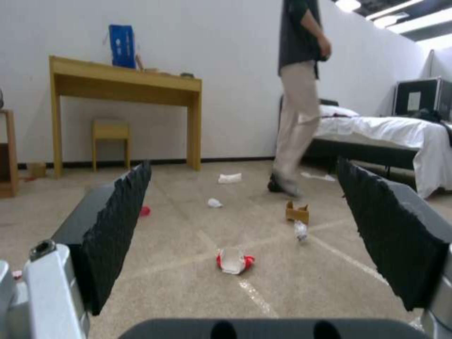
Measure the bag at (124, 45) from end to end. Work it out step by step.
Physical size ≈ 20.6 cm
Edge pixels: (110, 47), (133, 45)
Size in pixels = √((133 − 110)² + (47 − 45)²) = 23 px
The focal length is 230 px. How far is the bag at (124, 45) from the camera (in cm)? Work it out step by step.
Distance from the camera = focal length × physical size ÷ size in pixels = 230 × 20.6 ÷ 23 = 206.0 cm
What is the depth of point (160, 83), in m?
2.345
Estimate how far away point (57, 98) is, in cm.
208.5
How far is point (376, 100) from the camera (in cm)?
490.6
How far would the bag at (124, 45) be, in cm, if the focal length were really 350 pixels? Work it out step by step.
Distance from the camera = focal length × physical size ÷ size in pixels = 350 × 20.6 ÷ 23 = 313.5 cm
